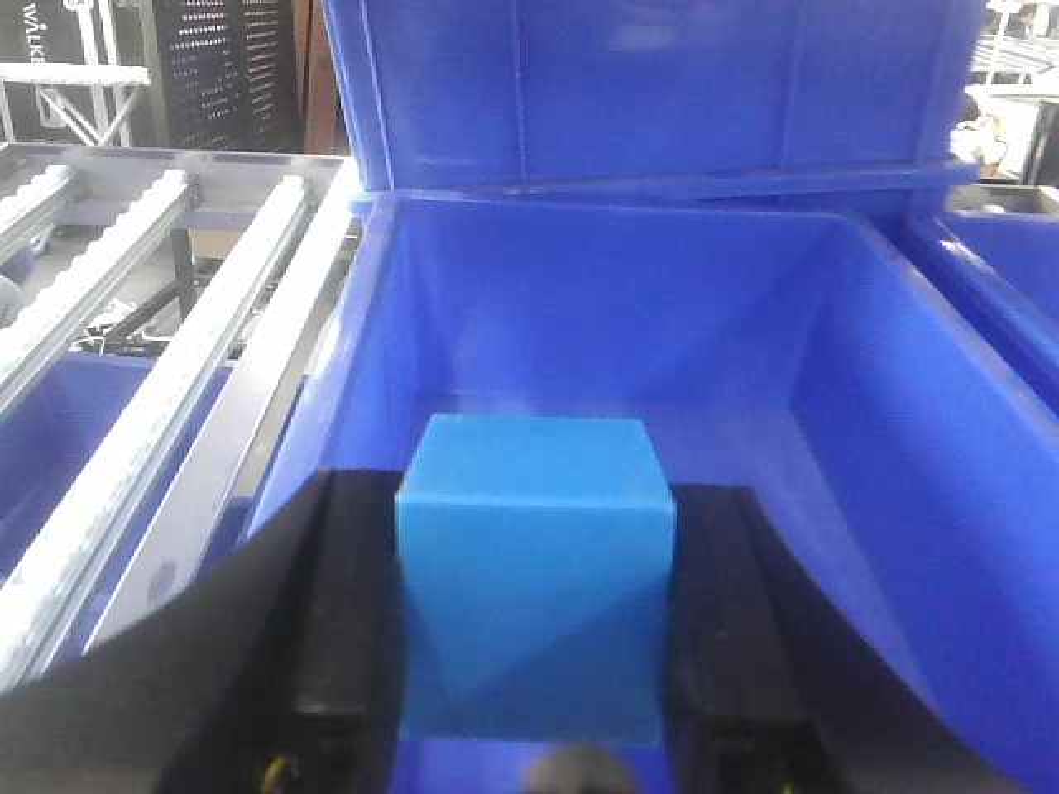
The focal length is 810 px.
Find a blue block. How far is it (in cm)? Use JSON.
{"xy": [535, 578], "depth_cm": 10.2}
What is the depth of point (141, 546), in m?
0.490
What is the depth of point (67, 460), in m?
1.083
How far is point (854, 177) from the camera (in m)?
0.608
